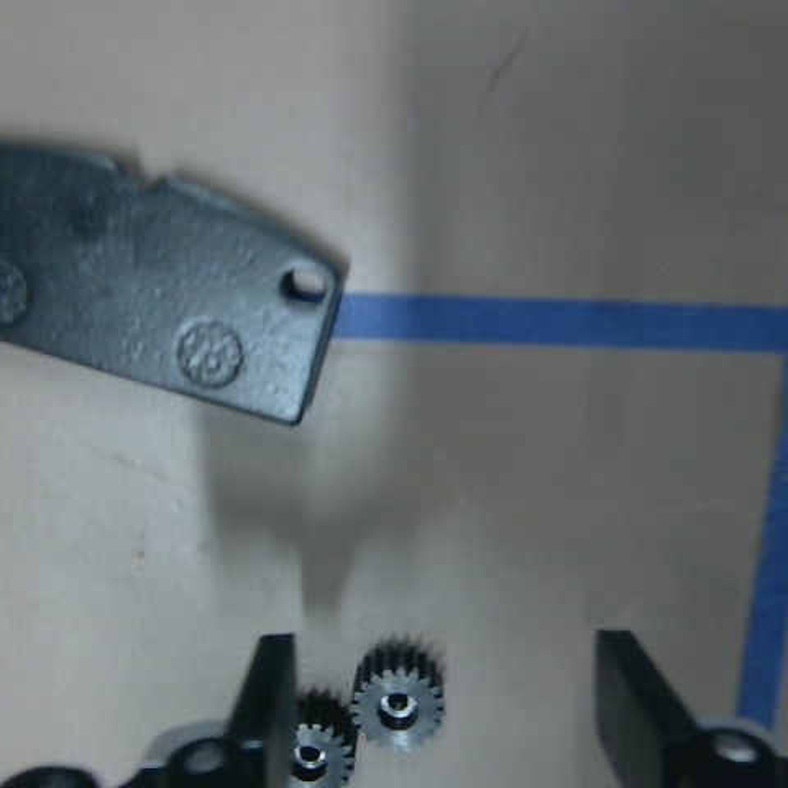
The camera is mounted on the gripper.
| camera depth of the small dark toothed bearing gear at [398, 696] | 179 mm. |
| the small dark toothed bearing gear at [398, 696] physical width | 21 mm. |
